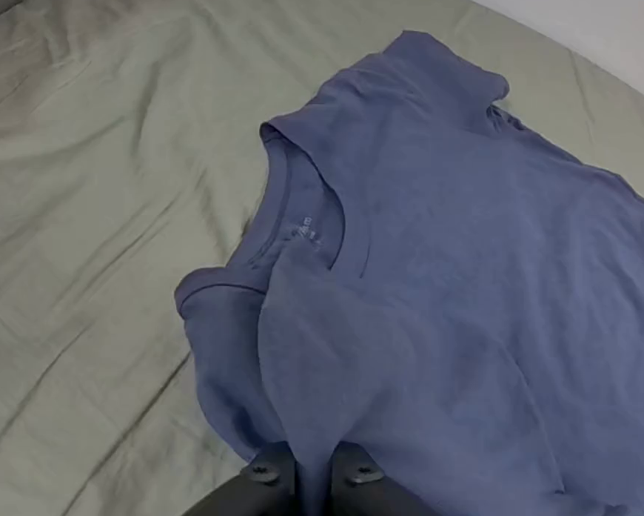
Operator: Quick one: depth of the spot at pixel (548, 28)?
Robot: 35.3 inches
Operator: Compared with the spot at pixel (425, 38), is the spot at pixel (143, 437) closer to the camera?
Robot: yes
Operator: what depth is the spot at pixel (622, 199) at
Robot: 16.1 inches
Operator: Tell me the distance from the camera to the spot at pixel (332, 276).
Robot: 9.7 inches
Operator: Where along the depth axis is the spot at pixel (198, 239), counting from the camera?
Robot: 9.9 inches
